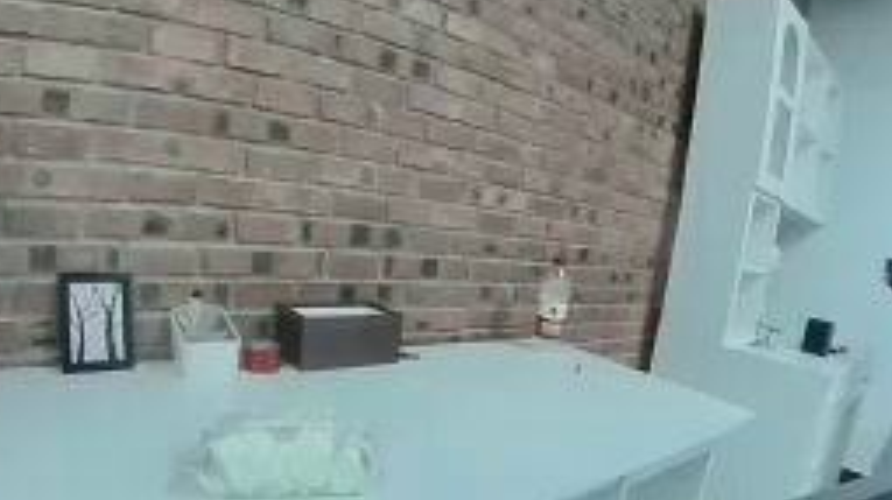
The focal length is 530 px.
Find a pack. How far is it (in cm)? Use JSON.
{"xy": [285, 459], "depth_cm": 47.5}
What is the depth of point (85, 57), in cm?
60.4
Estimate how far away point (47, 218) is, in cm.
62.6
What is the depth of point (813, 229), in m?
2.354
